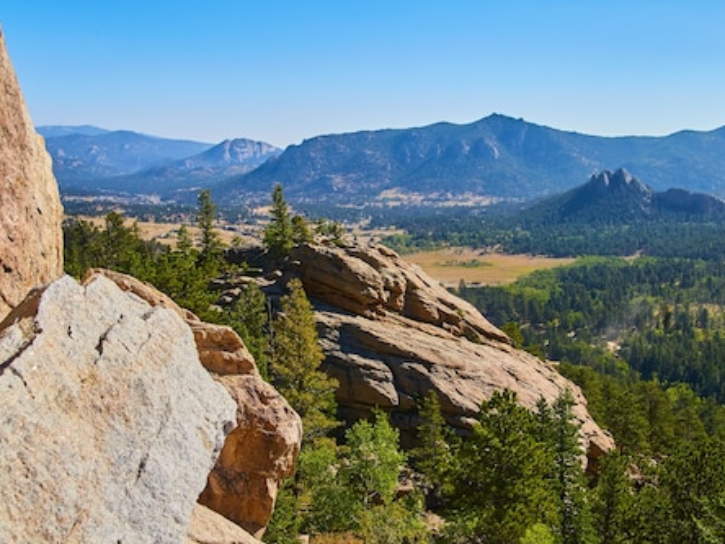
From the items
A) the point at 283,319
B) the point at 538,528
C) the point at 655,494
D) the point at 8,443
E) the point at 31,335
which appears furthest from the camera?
the point at 283,319

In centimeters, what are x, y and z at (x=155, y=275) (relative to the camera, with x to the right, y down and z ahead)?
(-1341, 25, 3988)

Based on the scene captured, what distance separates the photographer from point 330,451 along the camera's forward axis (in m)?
32.5

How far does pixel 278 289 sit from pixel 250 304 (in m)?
9.72

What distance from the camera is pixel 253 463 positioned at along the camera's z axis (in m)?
19.8

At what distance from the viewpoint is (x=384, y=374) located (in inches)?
1848

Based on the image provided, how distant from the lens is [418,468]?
42.2 meters

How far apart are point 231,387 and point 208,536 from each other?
5.84 m

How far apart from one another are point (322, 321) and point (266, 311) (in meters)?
4.84

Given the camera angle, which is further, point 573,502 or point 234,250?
point 234,250

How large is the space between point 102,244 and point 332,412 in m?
46.0

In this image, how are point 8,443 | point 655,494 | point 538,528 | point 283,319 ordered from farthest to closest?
point 283,319 → point 655,494 → point 538,528 → point 8,443

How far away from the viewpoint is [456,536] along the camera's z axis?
30.2 meters

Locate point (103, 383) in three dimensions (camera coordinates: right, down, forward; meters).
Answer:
(-4.85, 2.09, 11.48)

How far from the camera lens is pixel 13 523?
29.7 feet

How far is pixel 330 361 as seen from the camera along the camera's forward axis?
153ft

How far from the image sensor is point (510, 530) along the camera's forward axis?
93.5ft

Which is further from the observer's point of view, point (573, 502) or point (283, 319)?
point (283, 319)

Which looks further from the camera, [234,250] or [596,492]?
[234,250]

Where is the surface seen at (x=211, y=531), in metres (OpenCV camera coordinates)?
(-3.72, 6.42, 14.93)

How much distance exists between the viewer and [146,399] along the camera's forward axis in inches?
467

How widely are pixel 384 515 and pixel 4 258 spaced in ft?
53.3

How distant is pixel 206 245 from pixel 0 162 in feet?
191
